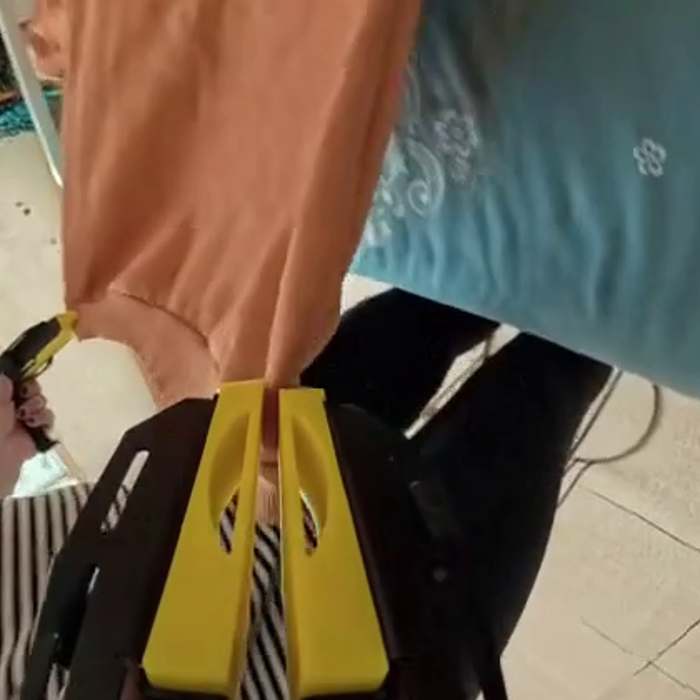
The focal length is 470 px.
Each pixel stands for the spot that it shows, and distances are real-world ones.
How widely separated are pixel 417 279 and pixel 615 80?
0.263 meters

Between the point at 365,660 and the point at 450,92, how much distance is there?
15.70 inches

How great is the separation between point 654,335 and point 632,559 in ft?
3.808

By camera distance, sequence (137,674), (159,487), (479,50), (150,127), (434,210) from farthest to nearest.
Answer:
(434,210), (479,50), (150,127), (159,487), (137,674)

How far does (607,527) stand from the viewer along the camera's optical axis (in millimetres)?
1175

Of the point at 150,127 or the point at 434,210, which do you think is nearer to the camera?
the point at 150,127

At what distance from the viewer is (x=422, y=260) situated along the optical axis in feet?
1.519

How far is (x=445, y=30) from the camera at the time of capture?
32.6 centimetres

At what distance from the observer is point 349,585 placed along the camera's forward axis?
0.069m

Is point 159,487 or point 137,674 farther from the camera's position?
point 159,487

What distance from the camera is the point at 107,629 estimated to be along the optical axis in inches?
2.13

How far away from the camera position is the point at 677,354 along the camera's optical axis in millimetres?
325

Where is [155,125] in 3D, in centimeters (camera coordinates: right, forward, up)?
(-8.1, 18.2, 10.1)

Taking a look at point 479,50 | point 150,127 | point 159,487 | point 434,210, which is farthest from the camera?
point 434,210

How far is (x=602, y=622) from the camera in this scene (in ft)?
4.378

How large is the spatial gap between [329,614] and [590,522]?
1.423 metres

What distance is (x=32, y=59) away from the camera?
2.291ft

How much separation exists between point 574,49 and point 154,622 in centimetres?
37.6

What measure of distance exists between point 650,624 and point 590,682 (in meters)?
0.586

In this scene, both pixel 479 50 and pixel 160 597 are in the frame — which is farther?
pixel 479 50

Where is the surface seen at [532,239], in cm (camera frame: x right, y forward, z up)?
(15.1, 37.2, 9.2)

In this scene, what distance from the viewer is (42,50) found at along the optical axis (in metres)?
0.674

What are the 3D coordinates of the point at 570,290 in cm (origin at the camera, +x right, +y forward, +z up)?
(18.2, 36.8, 5.1)
